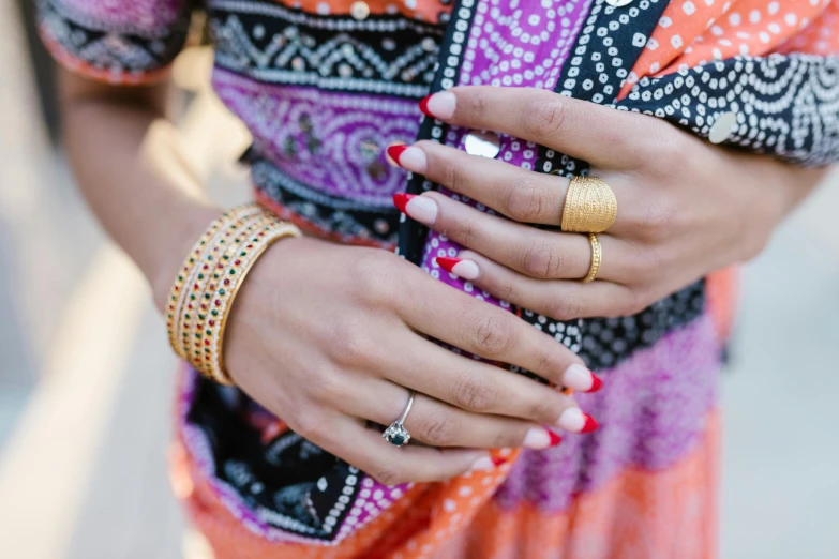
(1) Do you know how wide the gold ring at (588,206) is?
Solution: 2 centimetres
(2) how far away is the gold ring at (588,206) from the camera in this shot
Solution: 29 centimetres
(3) The diamond engagement ring at (399,427) is how far from the camera?
Solution: 31 centimetres
